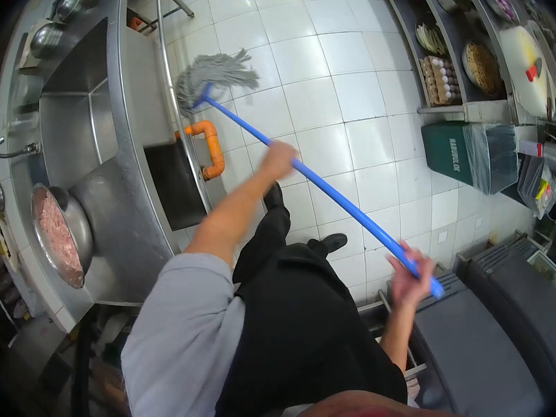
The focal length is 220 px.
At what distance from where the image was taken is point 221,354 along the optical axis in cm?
16.4

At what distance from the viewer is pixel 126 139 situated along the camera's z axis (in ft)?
1.370

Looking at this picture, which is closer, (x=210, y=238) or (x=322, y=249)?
(x=210, y=238)

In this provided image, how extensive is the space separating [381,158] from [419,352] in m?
1.267

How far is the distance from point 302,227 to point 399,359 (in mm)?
1075

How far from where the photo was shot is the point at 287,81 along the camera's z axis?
112.1 cm

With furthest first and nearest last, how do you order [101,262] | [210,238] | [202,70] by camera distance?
[202,70] > [101,262] > [210,238]

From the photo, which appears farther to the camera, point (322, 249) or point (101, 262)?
point (322, 249)

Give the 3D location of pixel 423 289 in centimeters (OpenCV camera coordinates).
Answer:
(32.9, 18.4, 37.9)

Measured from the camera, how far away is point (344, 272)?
56.71 inches

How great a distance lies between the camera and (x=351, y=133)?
3.959ft

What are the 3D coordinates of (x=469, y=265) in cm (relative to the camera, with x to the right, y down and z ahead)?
(159.4, 46.8, 119.1)

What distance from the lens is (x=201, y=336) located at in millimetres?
166

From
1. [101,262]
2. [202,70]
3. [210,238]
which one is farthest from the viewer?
[202,70]

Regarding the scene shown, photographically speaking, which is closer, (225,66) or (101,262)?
(101,262)

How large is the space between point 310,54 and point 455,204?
1612 millimetres

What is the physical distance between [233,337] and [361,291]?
1.679 m

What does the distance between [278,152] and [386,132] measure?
0.958 meters

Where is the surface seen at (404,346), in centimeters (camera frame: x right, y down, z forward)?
(29.5, 32.5, 35.8)

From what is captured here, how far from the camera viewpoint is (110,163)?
0.450m

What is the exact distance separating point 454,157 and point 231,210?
120.7 centimetres

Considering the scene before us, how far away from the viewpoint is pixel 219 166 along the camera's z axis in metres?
0.937

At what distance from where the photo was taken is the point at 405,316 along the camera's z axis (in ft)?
1.250
